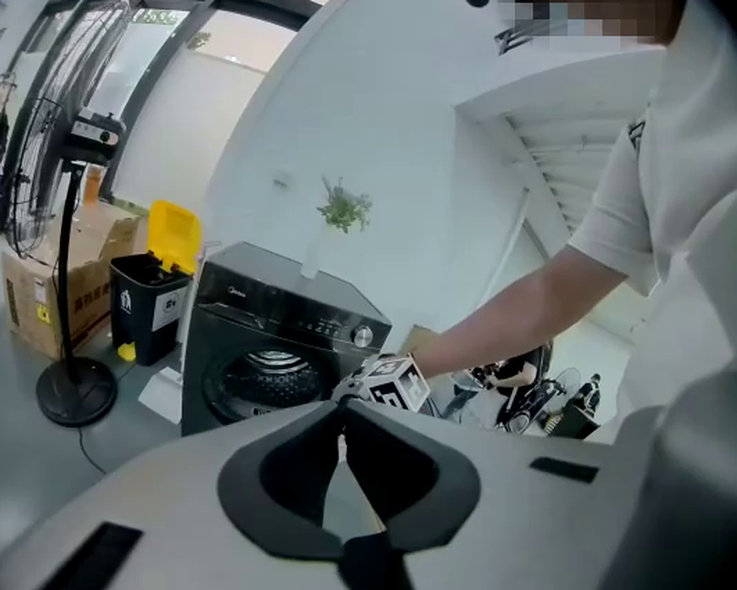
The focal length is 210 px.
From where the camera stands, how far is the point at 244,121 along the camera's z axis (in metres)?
0.849

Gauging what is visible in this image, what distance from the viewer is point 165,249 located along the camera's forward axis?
88.4cm

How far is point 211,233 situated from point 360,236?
35.20 inches

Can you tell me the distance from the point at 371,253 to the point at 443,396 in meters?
1.190

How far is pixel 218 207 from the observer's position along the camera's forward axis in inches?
37.15

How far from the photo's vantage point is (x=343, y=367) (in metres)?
0.652

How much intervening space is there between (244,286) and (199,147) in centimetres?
120.7

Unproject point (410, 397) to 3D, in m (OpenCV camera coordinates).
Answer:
(0.062, 0.147, 0.282)

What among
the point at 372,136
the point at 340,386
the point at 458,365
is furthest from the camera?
the point at 372,136

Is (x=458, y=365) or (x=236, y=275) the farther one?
(x=236, y=275)

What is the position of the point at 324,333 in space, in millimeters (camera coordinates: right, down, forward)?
(-126, 111, 581)

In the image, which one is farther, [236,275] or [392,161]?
[392,161]

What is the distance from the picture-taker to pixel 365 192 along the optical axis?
1.232 meters

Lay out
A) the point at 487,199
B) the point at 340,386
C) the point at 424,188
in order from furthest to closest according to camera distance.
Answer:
the point at 487,199 > the point at 424,188 > the point at 340,386

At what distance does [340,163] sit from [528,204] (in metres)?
1.886

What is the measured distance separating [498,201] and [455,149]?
65.3cm

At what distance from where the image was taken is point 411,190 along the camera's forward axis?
4.395 ft

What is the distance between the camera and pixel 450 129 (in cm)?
128.5

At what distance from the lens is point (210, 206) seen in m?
0.915

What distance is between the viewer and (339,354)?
24.69 inches

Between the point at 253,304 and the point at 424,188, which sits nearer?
the point at 253,304

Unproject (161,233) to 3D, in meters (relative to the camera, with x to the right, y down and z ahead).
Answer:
(-1.161, -0.368, 0.840)

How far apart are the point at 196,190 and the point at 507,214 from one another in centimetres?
248.6
